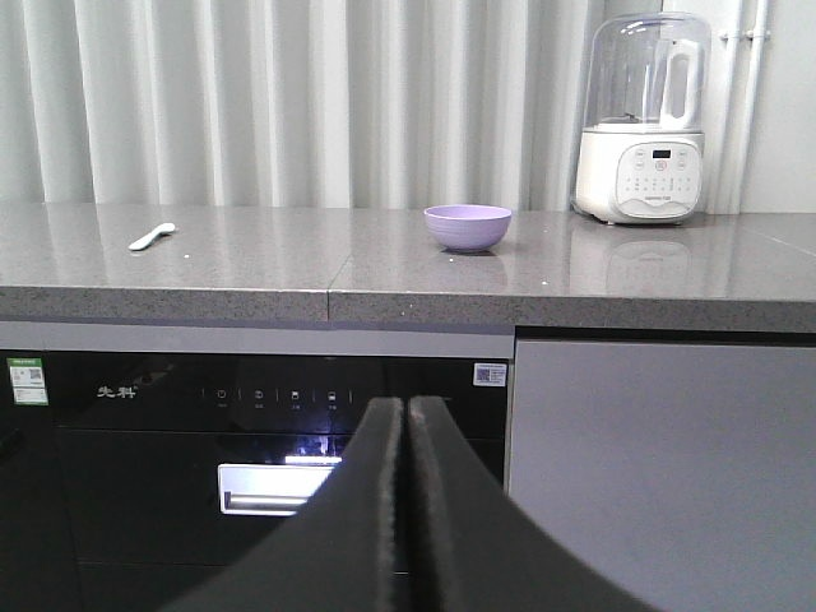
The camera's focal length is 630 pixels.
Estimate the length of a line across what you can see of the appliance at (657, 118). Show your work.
Real span ~ 22.9 cm
Edges: (584, 114), (700, 121)
Span in the image = sqrt((700 - 584)**2 + (121 - 114)**2) = 116 px
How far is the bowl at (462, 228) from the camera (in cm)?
93.3
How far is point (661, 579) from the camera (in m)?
0.864
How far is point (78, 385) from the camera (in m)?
0.826
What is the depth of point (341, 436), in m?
0.831
